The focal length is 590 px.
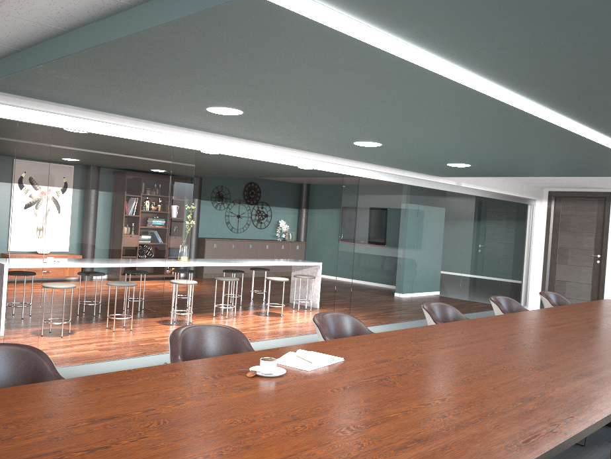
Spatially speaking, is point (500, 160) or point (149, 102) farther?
point (500, 160)

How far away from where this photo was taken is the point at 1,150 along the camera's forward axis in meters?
4.04

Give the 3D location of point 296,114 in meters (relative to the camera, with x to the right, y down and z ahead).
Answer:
(-0.06, -0.78, 3.98)

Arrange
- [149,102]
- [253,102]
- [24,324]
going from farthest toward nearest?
[24,324] → [149,102] → [253,102]

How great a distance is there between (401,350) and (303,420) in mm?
1221

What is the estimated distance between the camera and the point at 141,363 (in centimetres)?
490

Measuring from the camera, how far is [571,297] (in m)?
10.1

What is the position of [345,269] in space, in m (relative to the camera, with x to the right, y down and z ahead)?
(0.46, 0.47, 6.78)

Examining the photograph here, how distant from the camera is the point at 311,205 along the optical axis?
1438 centimetres

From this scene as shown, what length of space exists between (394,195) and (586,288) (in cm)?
467

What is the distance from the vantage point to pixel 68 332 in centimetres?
446

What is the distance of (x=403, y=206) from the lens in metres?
7.51

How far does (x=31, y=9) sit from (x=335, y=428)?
2278 mm

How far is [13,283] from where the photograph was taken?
415 centimetres

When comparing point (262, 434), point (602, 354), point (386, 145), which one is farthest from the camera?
point (386, 145)

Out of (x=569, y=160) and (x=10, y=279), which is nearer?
(x=10, y=279)

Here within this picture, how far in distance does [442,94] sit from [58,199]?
2.89 metres

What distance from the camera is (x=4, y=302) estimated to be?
412 cm

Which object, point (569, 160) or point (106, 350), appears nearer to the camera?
point (106, 350)

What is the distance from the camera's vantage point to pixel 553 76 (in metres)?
2.59

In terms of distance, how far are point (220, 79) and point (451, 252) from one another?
6031 mm

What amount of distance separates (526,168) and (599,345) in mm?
3095

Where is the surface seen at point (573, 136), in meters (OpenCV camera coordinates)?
(1.86, -0.65, 4.05)
